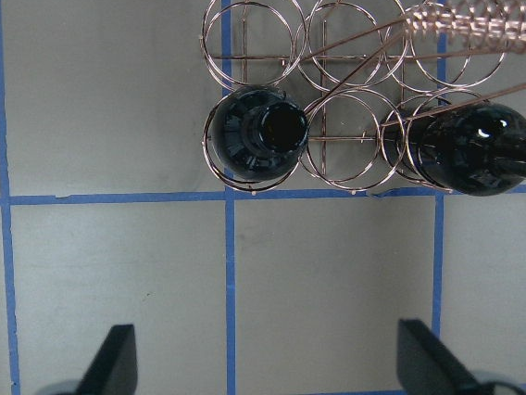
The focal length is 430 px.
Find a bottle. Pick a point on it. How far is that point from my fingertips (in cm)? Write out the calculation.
Where the fingertips would meet: pixel (264, 330), depth: about 16.0 cm
Bottle: pixel (259, 128), depth: about 21.7 cm
Ahead = object depth - fingertip depth = 21.7 - 16.0 = 5.7 cm
Right of the fingertips: about 0.2 cm
Down from the fingertips: about -8.1 cm
Straight-line distance = sqrt(ahead^2 + right^2 + down^2) = sqrt(5.7^2 + 0.2^2 + (-8.1)^2) = 9.9 cm
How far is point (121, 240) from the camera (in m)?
0.474
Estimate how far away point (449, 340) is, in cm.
49.8
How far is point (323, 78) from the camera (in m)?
0.467
